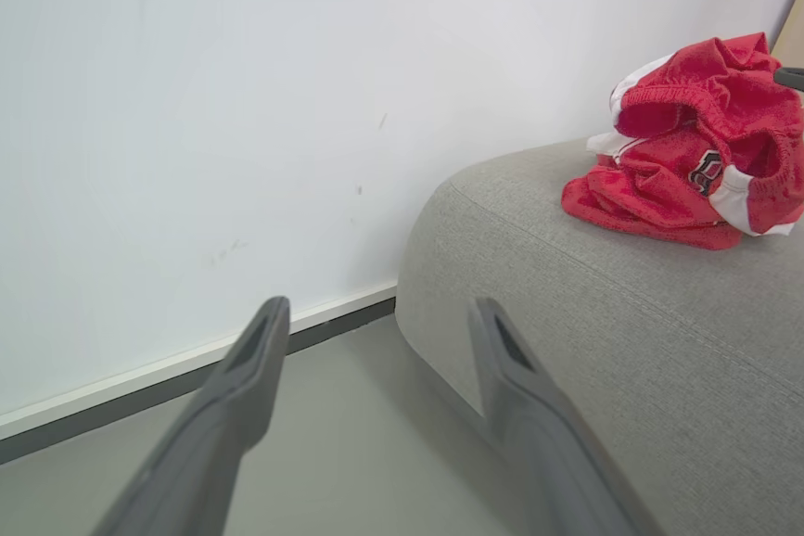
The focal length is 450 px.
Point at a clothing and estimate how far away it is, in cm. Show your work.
Pixel: (698, 147)
Opposite edges: (672, 54), (691, 245)
Span in pixels = √((691 − 672)² + (245 − 54)²) = 192 px
True span ≈ 16.1 cm
Distance from the camera = focal length × true span / span in pixels = 450 × 16.1 / 192 = 37.7 cm
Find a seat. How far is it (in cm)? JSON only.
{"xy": [709, 361], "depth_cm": 33.3}
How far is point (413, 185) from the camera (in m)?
0.680
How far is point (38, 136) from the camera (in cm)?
38.5
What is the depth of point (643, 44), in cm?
83.9
